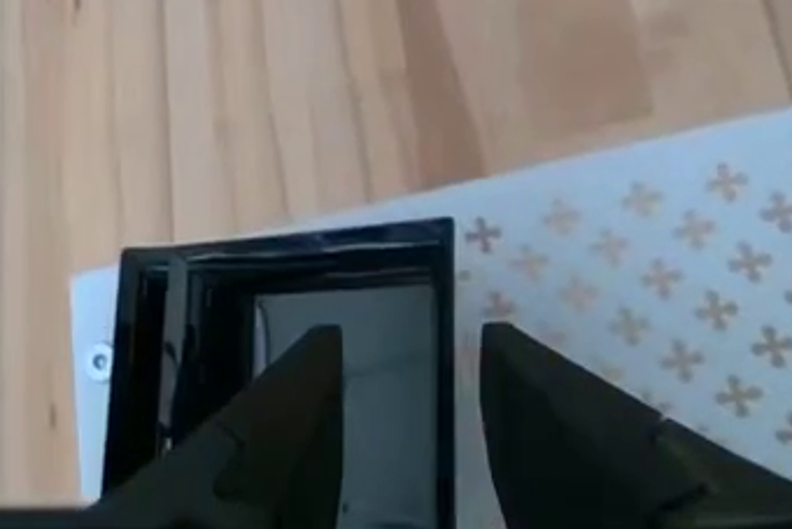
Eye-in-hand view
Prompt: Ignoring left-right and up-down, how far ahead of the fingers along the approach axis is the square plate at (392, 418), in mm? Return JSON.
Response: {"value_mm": 18}

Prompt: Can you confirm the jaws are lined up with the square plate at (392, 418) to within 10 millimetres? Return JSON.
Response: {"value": false}

